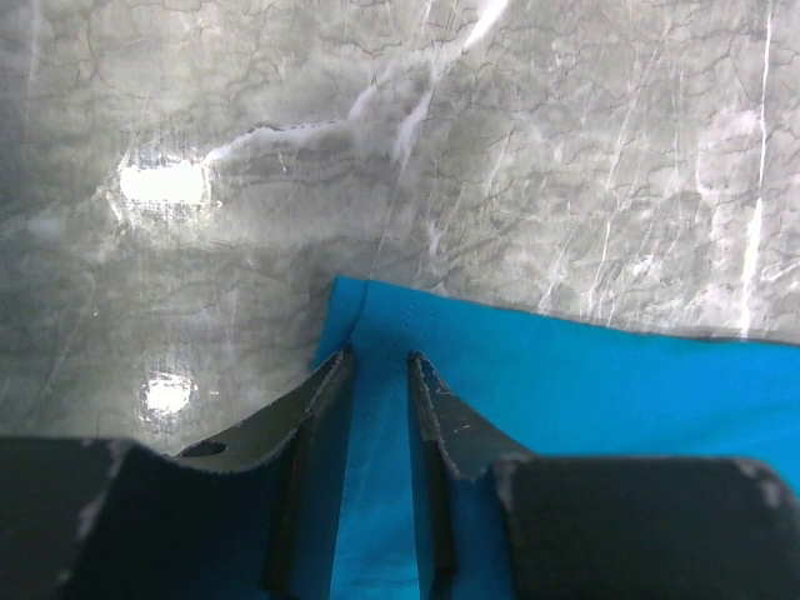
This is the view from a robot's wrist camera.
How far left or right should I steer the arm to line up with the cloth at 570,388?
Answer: Right by 68 millimetres
